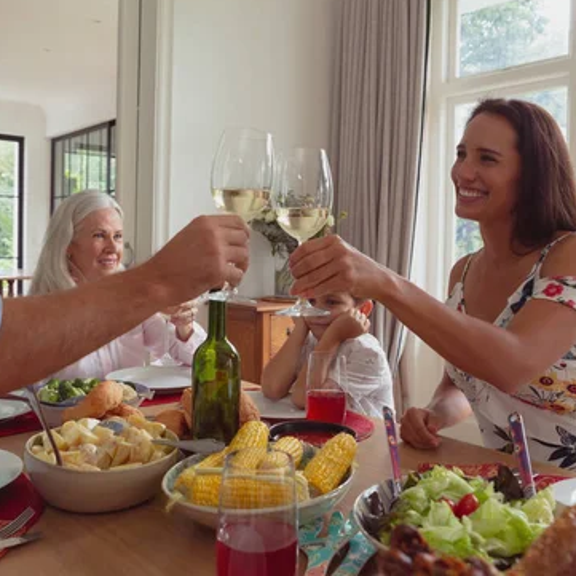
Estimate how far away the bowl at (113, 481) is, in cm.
83.6
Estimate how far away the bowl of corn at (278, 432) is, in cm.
80.0
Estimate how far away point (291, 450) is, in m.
0.885
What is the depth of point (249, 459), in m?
0.708
